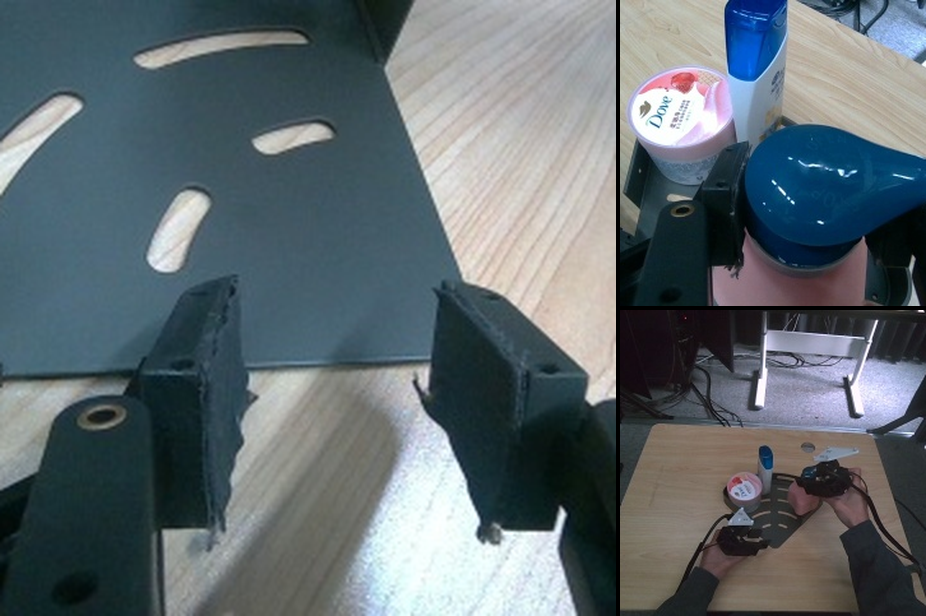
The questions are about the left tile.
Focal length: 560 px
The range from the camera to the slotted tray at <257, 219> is 13.0 centimetres.
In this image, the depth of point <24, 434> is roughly 9.2 centimetres.
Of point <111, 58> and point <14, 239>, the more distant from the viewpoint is point <111, 58>.
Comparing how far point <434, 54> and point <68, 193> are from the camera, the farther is point <434, 54>.
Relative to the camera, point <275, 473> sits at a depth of 10.1 centimetres.
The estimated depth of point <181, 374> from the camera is 6.6 centimetres.
